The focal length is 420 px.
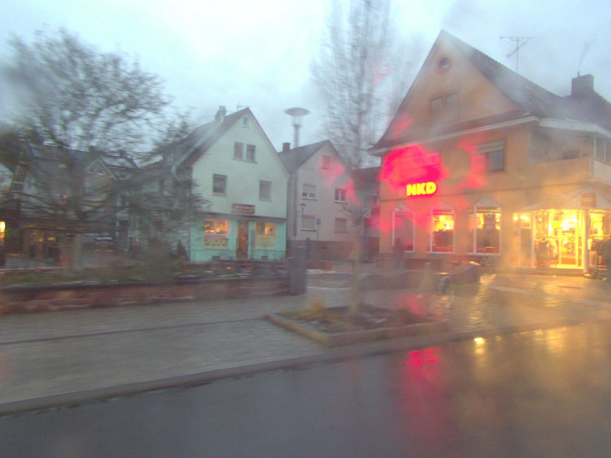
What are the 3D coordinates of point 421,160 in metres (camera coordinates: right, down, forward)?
(6.85, -3.89, 25.32)

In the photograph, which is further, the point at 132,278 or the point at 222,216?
the point at 222,216

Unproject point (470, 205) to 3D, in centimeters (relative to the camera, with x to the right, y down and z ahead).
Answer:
(893, -121, 2325)

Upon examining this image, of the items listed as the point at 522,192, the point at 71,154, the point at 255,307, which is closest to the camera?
the point at 255,307

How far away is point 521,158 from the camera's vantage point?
2102 centimetres

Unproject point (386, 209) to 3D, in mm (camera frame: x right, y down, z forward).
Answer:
(5136, -1208, 27158)

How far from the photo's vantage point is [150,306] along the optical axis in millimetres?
8692

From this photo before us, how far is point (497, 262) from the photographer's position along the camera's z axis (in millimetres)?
21651

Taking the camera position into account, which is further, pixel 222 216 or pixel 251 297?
pixel 222 216

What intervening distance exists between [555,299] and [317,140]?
744 cm

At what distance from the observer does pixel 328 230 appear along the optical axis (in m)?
37.2

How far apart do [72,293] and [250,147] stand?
24.9 meters

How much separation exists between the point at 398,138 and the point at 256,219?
25434 mm

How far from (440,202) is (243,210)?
46.3 ft

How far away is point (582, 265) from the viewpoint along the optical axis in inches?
747

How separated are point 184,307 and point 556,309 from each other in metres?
8.20

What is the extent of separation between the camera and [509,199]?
21333 mm

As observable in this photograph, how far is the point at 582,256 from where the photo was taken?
18969 millimetres

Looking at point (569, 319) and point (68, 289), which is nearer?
point (68, 289)

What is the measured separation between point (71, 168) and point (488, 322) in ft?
34.4

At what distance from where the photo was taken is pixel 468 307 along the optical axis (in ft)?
30.6

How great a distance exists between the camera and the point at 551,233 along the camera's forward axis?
2137 centimetres

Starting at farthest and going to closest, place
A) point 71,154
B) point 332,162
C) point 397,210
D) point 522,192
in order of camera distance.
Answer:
1. point 397,210
2. point 522,192
3. point 71,154
4. point 332,162
